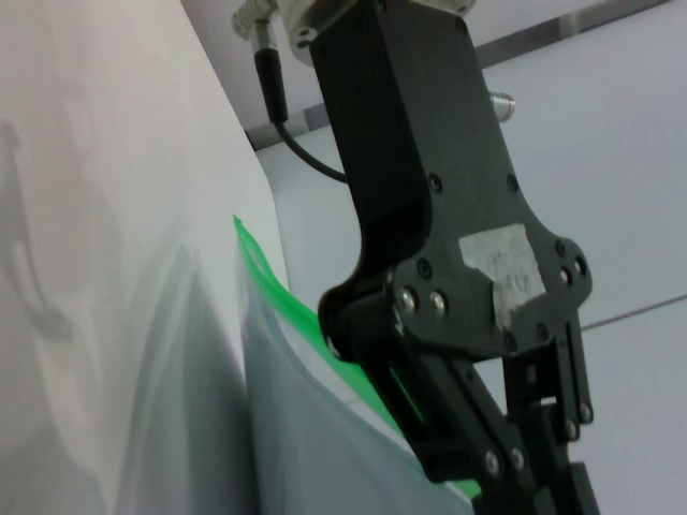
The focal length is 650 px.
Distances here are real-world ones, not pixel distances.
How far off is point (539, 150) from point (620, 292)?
190mm

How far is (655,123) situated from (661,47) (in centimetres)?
12.0

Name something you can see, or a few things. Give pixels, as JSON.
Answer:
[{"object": "zipper", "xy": [259, 259]}]

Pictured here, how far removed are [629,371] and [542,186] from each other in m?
0.218

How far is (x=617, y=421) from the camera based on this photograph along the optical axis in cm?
52.6

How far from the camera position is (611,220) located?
0.636m

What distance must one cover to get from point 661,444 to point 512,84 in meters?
0.440

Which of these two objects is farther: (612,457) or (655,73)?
(655,73)

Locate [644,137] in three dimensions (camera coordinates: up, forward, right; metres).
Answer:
(0.126, 0.682, 0.305)

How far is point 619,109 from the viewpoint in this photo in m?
0.711

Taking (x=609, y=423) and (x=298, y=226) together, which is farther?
(x=298, y=226)

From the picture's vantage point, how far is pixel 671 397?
527mm

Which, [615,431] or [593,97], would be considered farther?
[593,97]

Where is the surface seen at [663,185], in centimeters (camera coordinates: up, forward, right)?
(7.3, 64.4, 30.7)

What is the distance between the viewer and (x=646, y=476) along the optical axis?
0.498m

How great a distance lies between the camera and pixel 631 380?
54.2 centimetres

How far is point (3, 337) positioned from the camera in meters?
0.173

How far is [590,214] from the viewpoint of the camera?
2.120 ft
